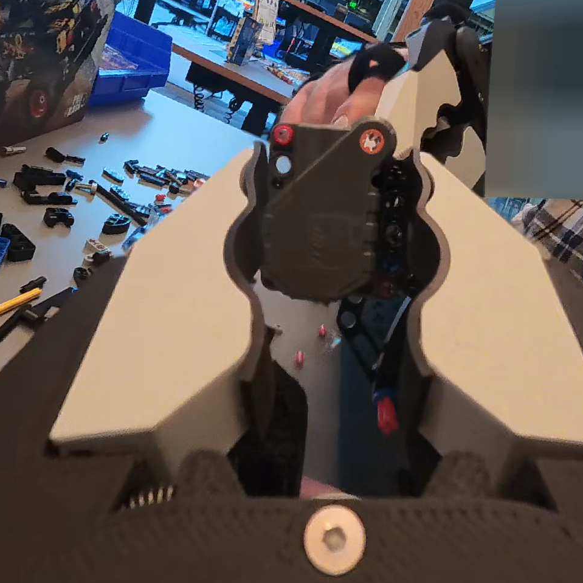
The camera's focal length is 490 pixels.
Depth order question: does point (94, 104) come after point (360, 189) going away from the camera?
yes
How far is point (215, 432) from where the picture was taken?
75 mm
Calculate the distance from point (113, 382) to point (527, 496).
57 mm
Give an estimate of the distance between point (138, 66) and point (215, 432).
741 mm
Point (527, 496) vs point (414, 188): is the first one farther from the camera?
no
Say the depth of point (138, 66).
691 mm
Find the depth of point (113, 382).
75 mm
